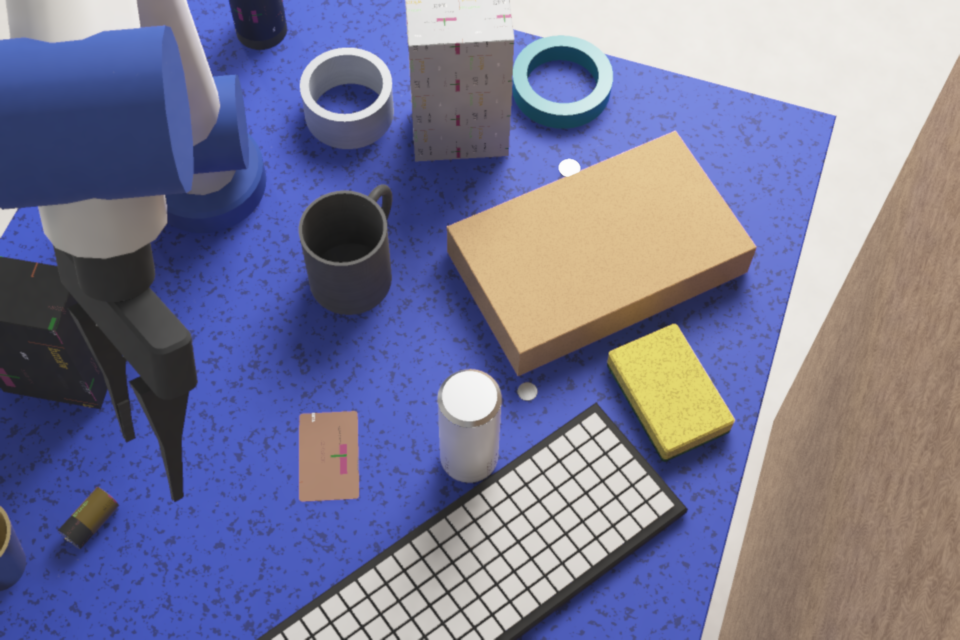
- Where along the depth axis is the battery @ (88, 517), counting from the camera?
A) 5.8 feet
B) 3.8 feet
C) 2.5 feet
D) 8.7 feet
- B
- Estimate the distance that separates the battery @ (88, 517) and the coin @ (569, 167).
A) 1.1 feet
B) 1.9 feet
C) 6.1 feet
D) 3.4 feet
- B
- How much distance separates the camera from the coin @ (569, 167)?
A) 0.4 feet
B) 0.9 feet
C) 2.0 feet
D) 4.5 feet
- D
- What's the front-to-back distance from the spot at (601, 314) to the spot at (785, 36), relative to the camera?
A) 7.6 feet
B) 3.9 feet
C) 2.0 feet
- B
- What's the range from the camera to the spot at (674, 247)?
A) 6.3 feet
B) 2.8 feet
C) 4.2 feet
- C
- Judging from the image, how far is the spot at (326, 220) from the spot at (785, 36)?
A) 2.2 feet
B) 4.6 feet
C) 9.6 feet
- B
